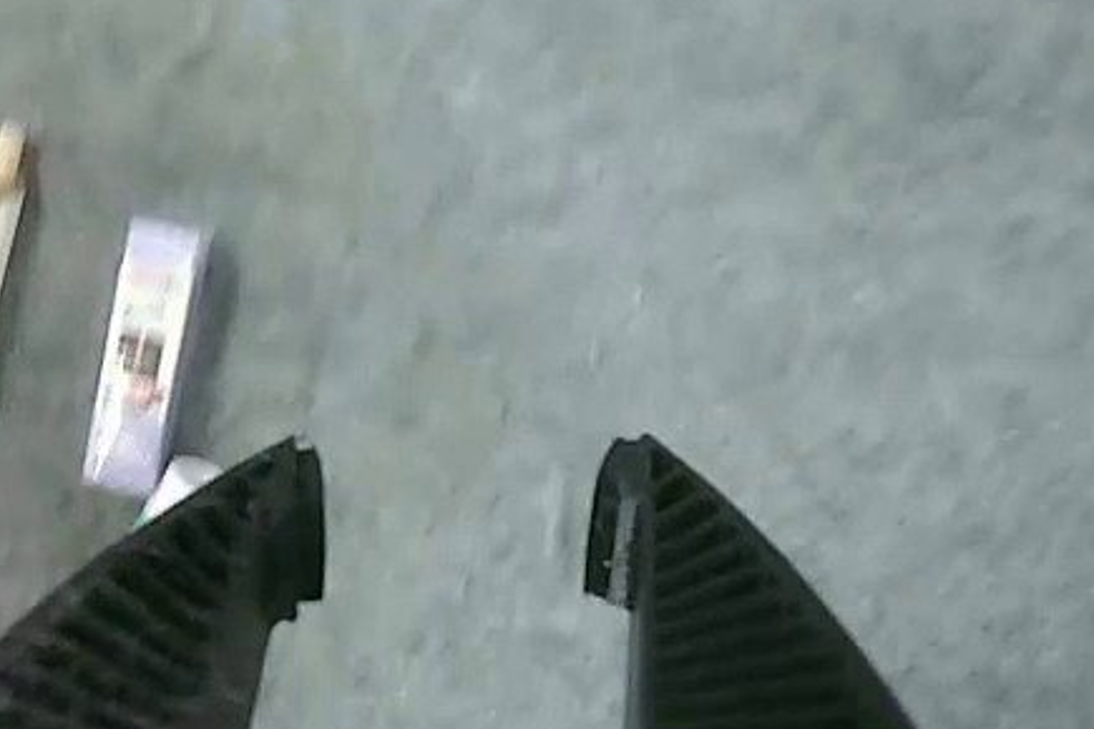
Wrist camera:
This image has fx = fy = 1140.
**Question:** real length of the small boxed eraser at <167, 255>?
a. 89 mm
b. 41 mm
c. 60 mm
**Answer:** c

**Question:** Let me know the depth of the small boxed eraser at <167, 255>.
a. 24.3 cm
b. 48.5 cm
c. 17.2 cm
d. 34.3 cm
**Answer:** a

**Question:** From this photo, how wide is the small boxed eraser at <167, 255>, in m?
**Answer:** 0.018 m.

